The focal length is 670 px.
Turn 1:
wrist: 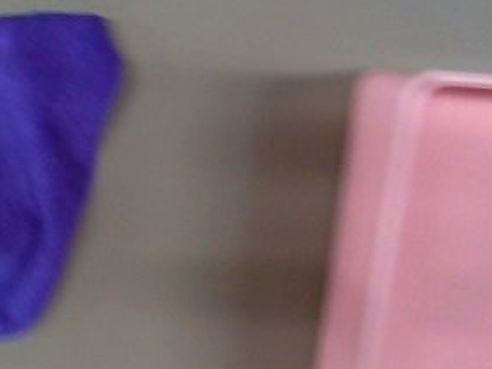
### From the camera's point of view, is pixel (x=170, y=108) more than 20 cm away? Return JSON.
{"value": true}

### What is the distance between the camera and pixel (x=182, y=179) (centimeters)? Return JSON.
{"value_cm": 39.4}

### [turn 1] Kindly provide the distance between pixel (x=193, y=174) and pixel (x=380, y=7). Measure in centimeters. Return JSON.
{"value_cm": 13.9}

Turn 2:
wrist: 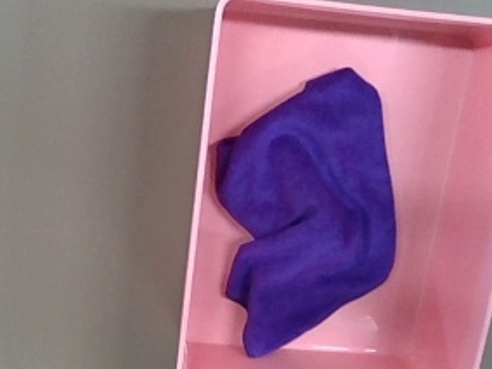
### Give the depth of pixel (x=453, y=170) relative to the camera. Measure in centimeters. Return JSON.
{"value_cm": 60.9}

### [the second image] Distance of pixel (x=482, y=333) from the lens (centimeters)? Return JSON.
{"value_cm": 54.7}

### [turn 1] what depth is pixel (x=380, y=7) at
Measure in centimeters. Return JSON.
{"value_cm": 38.2}

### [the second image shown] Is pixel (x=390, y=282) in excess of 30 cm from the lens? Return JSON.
{"value": true}

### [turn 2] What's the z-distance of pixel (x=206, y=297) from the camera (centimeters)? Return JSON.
{"value_cm": 60.6}

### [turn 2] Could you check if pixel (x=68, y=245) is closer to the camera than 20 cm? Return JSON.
{"value": false}

